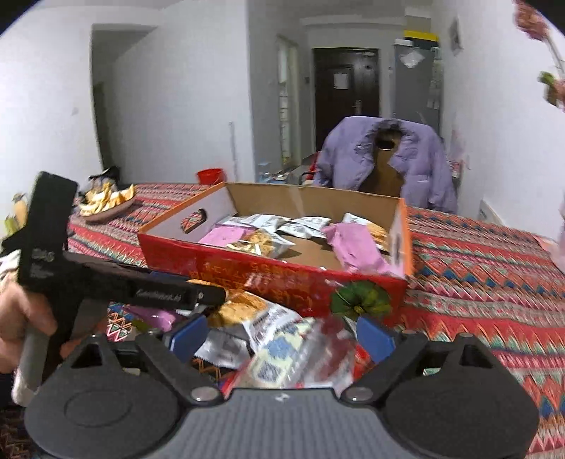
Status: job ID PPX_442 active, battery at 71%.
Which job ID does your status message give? PPX_442
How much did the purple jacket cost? Can't tell from the photo.
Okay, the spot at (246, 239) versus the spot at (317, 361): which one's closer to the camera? The spot at (317, 361).
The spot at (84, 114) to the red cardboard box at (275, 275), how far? 300.5 centimetres.
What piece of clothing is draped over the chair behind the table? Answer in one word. Jacket
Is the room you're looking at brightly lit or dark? The room is brightly lit, with pale white walls.
